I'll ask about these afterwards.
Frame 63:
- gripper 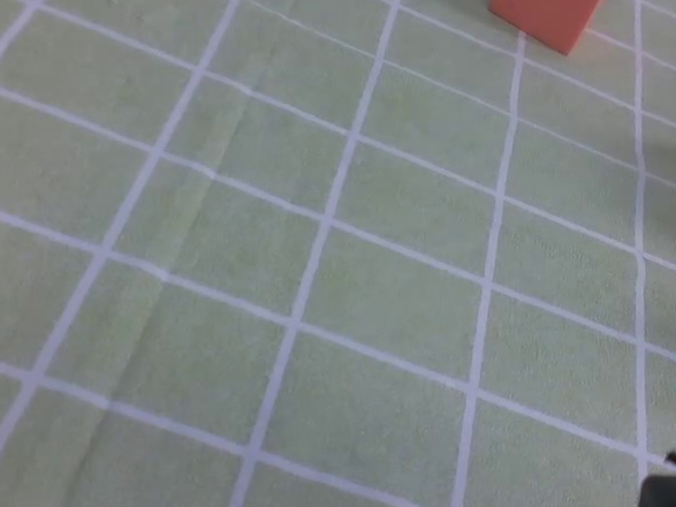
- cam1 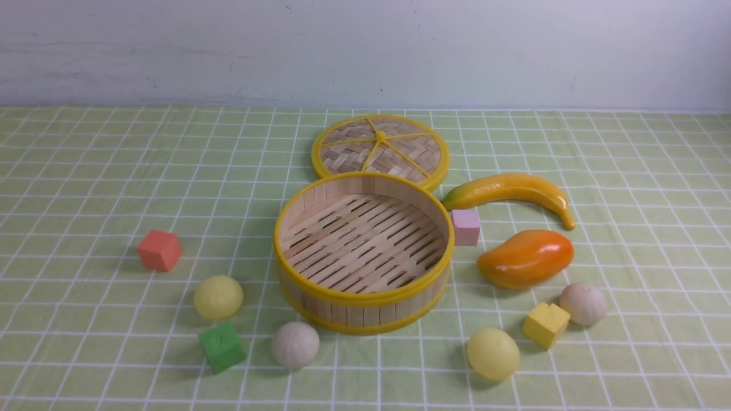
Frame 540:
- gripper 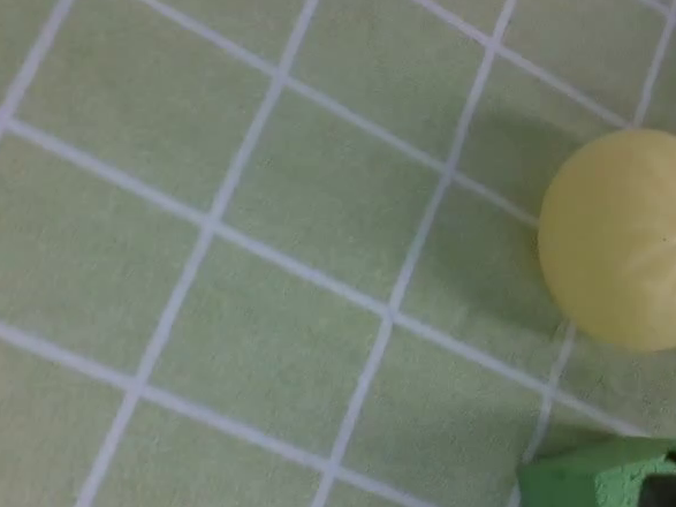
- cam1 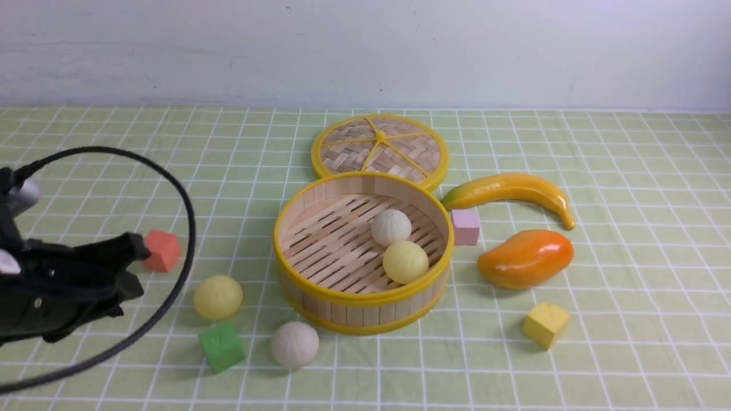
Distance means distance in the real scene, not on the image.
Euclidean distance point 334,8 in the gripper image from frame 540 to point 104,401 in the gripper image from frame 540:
11.1 cm
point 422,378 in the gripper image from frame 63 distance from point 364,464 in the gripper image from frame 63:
3.2 cm
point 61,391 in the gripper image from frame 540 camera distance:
22.0 cm
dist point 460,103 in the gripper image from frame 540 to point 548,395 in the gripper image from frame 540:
7.9 cm
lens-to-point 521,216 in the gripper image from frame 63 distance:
31.0 cm
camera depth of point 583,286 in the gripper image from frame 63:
29.8 cm
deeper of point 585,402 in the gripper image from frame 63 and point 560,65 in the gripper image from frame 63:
point 560,65 in the gripper image from frame 63
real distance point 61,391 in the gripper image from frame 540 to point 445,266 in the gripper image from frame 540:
9.6 cm
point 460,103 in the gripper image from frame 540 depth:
27.0 cm
